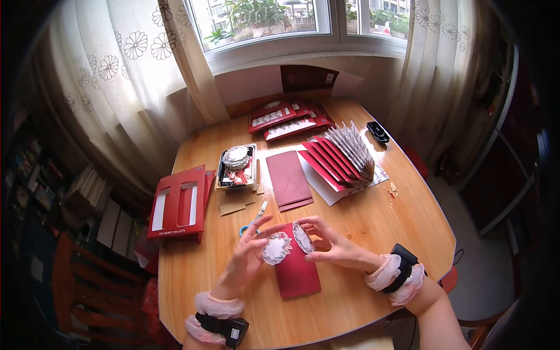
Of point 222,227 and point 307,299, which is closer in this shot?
point 307,299

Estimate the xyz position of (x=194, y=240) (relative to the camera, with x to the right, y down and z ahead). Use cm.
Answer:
(-22.1, 17.7, 42.3)

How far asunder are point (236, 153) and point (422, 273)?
1.960ft

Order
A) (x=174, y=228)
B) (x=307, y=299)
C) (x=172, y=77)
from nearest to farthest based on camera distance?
(x=307, y=299) → (x=174, y=228) → (x=172, y=77)

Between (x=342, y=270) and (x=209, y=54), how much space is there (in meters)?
0.907

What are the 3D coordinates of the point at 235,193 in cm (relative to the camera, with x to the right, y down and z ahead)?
(-12.1, 5.5, 51.6)

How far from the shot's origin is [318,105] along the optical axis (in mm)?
700

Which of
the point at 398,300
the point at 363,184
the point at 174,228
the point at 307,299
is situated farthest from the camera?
the point at 363,184

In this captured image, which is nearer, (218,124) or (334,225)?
(334,225)

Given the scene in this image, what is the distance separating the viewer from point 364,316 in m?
0.257

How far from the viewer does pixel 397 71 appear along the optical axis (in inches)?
25.35

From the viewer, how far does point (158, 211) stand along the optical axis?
1.488 feet

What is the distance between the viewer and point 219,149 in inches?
25.89

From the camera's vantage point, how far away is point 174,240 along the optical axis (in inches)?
16.93

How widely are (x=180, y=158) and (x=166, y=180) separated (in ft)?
0.585

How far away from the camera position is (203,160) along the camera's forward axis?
2.098 ft

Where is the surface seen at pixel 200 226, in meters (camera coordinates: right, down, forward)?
(-0.192, 0.131, 0.411)

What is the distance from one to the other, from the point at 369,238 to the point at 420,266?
153 millimetres

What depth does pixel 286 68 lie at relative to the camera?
2.019 feet

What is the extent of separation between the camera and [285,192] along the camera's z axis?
486 millimetres

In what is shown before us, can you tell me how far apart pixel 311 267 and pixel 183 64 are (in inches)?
28.94

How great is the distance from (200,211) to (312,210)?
294 mm
